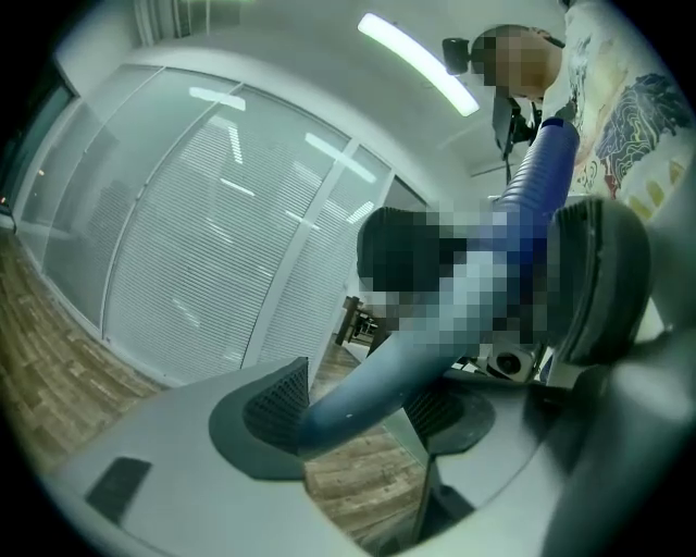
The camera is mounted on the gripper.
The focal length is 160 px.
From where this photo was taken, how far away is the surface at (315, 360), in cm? Approximately 117.7 cm.
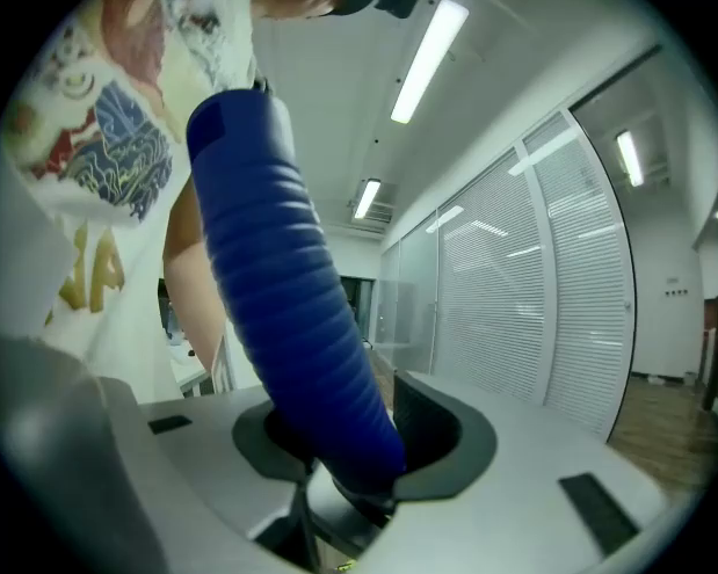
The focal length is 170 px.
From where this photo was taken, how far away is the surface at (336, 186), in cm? Approximately 354.7 cm.
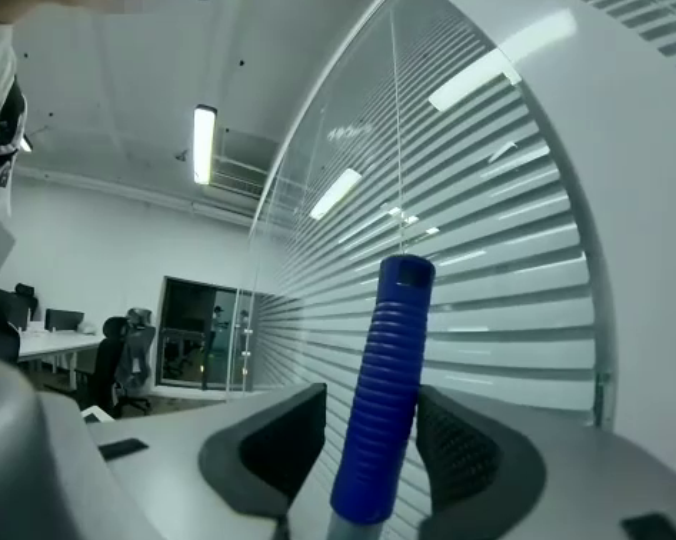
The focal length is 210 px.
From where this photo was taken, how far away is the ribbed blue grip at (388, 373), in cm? Approximately 8.3 cm.
